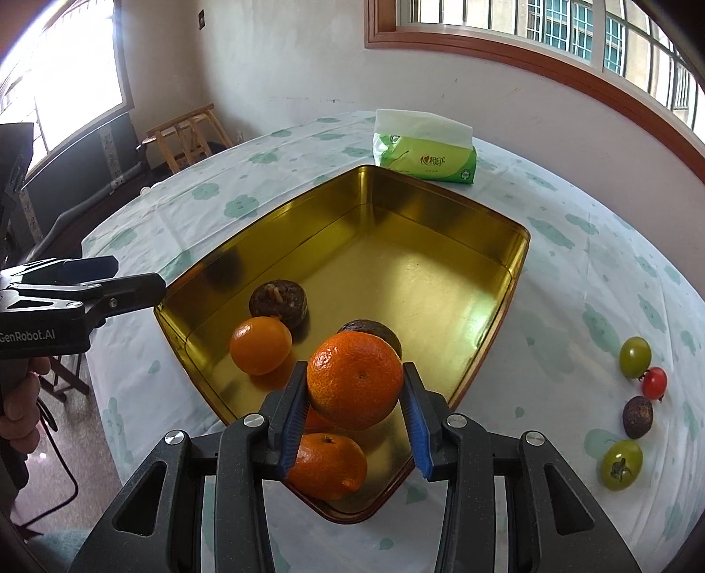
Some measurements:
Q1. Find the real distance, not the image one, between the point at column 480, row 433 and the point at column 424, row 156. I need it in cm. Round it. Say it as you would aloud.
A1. Thirty-two centimetres.

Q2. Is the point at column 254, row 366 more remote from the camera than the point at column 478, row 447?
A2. Yes.

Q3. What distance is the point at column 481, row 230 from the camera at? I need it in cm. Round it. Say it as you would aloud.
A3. Twenty-two centimetres.

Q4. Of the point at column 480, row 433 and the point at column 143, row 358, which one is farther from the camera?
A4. The point at column 143, row 358.

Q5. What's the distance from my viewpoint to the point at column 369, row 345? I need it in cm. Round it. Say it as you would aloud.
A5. Ten centimetres.

